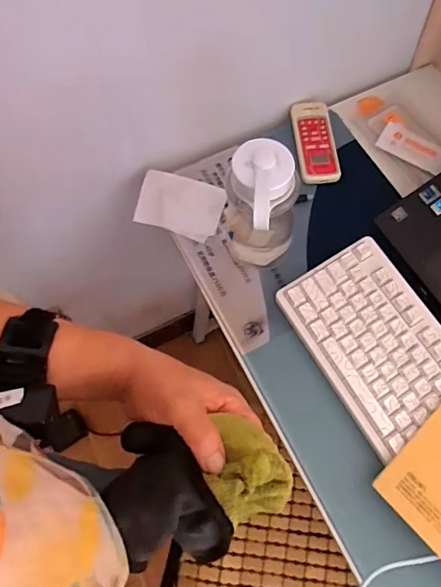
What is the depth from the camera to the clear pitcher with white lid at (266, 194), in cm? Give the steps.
Opposite edges: (270, 138), (251, 265)
Actual span parallel to the image plane ≈ 14.2 cm
Span in pixels = √((270 − 251)² + (265 − 138)²) = 128 px
Focal length ≈ 460 px
Distance = focal length × actual span / span in pixels = 460 × 14.2 / 128 = 51.0 cm
